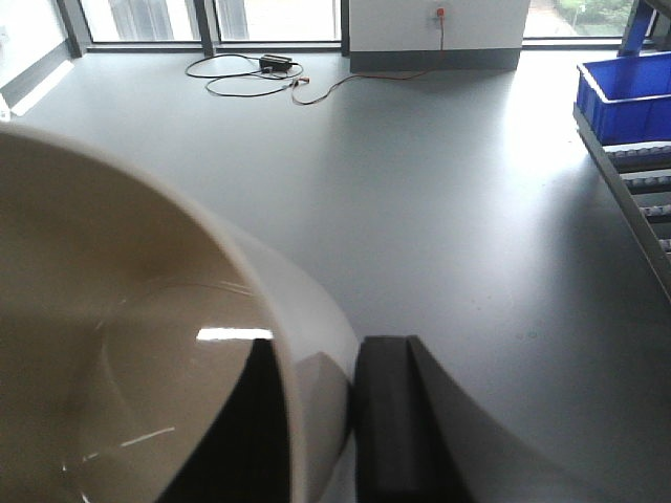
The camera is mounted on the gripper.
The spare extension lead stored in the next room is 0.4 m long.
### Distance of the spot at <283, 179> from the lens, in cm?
Approximately 197.4 centimeters.

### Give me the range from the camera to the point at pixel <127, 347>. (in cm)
The camera is 17.0 centimeters from the point at pixel <127, 347>.

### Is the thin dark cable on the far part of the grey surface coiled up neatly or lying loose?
It is lying loose in uneven curves.

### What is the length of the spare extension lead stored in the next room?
0.4 m

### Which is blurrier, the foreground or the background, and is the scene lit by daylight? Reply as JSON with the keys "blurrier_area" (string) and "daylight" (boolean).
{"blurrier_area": "foreground", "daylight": true}

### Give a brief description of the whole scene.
A large, pale, rounded object fills the lower left beside the dark gripper fingers, in front of a broad and mostly empty grey surface. Loose cables and a small black device lie towards the far side, and a blue container sits at the right. Windows and a white panel line the back.

